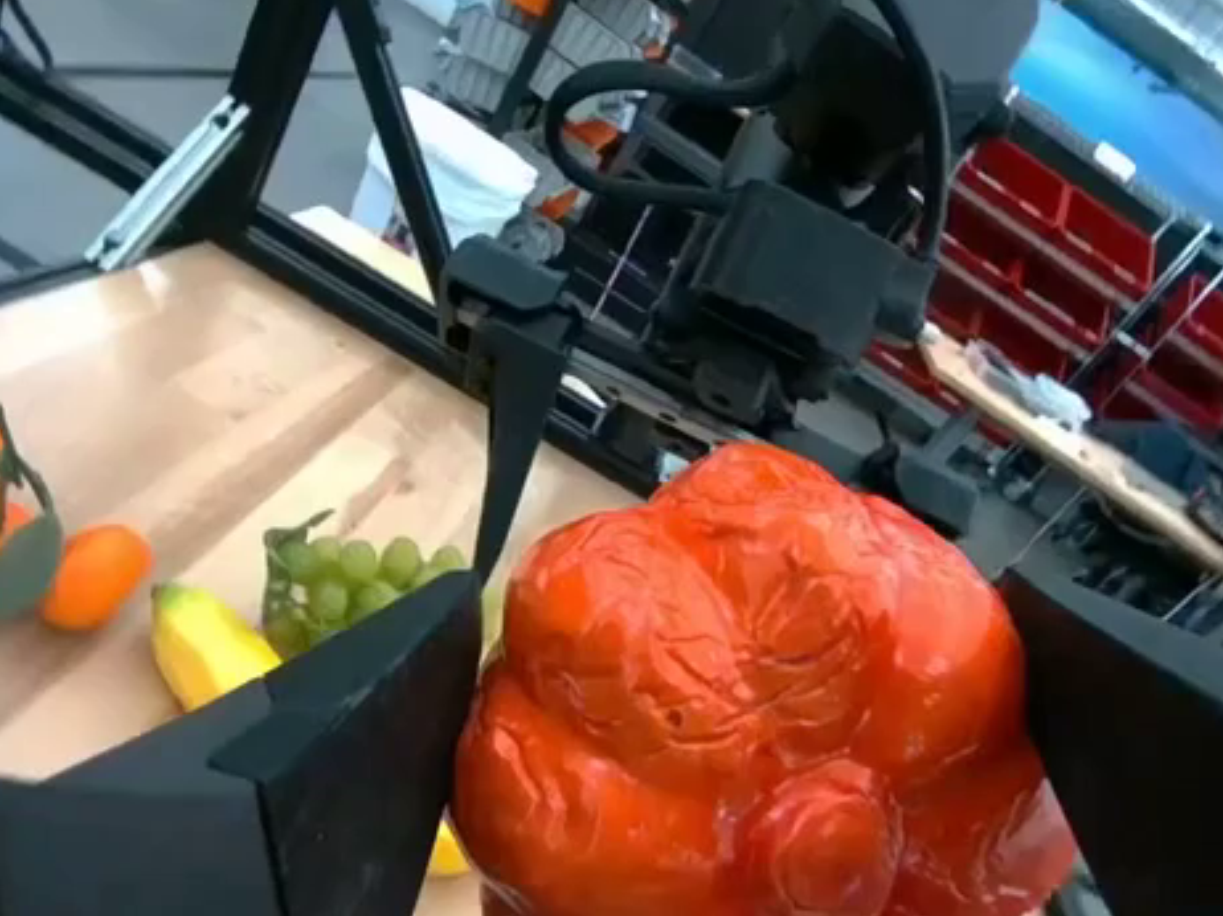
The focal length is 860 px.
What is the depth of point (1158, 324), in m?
4.188
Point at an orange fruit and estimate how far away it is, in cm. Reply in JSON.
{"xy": [109, 557], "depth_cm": 33.3}
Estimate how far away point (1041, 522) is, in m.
3.886
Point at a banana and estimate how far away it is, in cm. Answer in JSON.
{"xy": [215, 652], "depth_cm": 33.6}
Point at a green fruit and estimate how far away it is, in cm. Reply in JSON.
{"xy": [398, 567], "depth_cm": 39.1}
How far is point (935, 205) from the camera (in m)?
0.241
